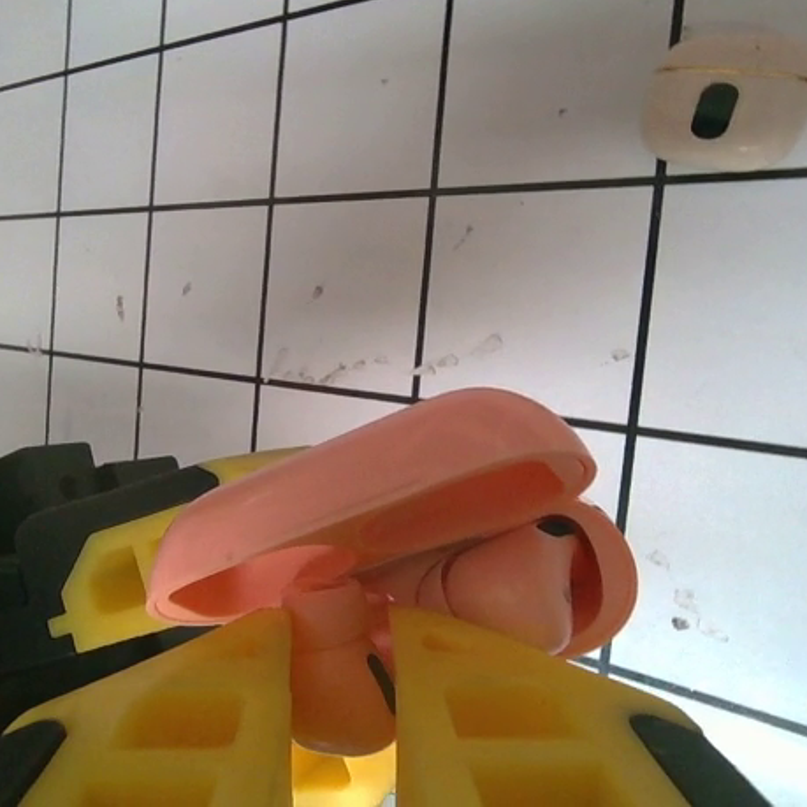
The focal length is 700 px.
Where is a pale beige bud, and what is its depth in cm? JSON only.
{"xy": [728, 101], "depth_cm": 23.8}
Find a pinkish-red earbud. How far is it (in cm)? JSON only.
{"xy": [331, 663], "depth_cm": 8.7}
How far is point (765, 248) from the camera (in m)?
0.254
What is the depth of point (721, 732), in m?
0.265
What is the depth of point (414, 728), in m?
0.062
